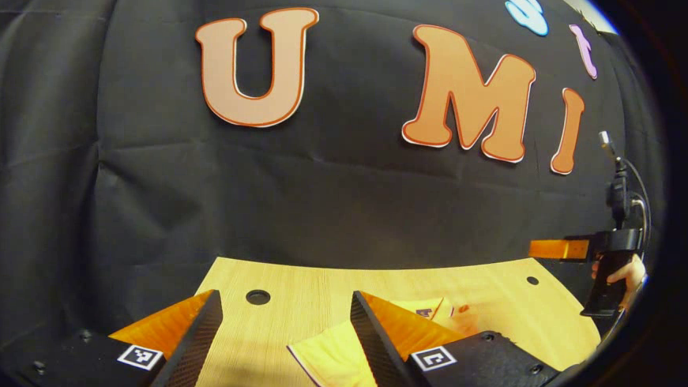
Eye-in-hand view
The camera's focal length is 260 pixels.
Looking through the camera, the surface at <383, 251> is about 68.4cm away.
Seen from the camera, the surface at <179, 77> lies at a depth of 46.1cm.
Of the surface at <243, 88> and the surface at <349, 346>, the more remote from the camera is the surface at <243, 88>.
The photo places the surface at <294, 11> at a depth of 40.7cm.
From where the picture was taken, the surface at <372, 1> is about 40.7cm away.
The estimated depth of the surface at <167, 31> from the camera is 39.5cm.
